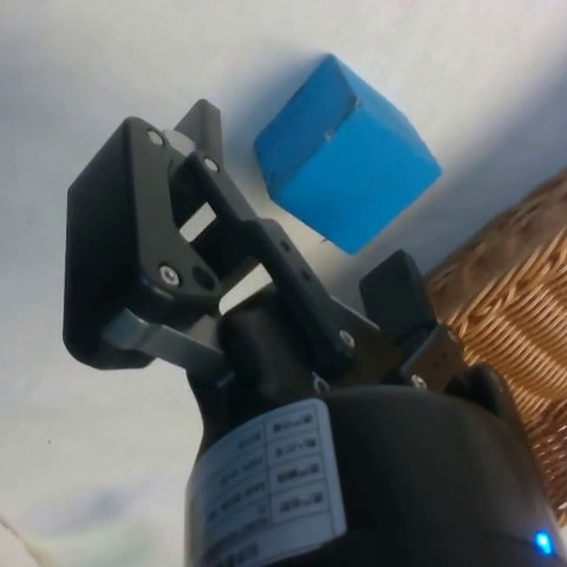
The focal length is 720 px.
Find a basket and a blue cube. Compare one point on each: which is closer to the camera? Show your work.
Basket: pixel (527, 343), depth ≈ 39.7 cm
Blue cube: pixel (347, 154), depth ≈ 27.4 cm
Compare the depths: 27.4 < 39.7
Closer to the camera: blue cube
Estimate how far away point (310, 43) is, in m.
0.30
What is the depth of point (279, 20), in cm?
29.0
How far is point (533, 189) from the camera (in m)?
0.35
